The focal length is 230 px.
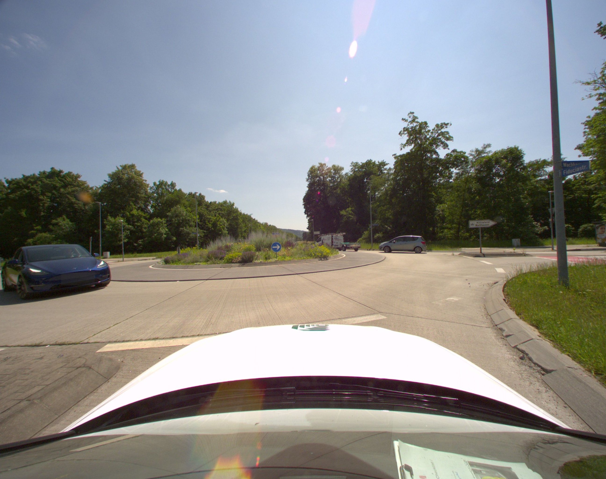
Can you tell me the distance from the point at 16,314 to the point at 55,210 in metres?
55.9

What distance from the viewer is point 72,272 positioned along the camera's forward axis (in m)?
7.23

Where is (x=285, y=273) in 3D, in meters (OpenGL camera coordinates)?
(-0.89, -1.42, -9.10)

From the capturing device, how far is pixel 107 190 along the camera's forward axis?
4366 centimetres

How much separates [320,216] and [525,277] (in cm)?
5180

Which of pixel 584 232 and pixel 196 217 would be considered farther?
pixel 196 217

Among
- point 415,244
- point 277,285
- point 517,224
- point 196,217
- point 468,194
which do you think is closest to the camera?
point 277,285

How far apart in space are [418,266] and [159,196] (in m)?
55.8

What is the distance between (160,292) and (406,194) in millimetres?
36224

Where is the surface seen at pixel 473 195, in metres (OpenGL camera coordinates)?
(23.20, 5.92, -31.70)

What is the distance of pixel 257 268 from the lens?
11.0 metres

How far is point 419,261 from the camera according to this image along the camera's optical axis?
12767 millimetres

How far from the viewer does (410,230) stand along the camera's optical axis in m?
35.9

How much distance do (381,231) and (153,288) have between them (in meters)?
37.1

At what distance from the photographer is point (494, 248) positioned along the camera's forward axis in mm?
24501

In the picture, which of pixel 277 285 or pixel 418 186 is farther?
pixel 418 186

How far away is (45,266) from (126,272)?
4795 millimetres

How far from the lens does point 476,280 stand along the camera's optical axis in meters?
7.30

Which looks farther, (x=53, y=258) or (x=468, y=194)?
(x=468, y=194)

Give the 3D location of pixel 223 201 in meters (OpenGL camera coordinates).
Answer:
(-27.87, 12.20, -75.57)

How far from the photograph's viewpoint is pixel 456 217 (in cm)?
3603

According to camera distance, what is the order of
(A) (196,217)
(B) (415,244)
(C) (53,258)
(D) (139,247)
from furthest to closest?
(A) (196,217)
(D) (139,247)
(B) (415,244)
(C) (53,258)

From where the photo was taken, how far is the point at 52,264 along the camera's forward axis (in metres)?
7.23
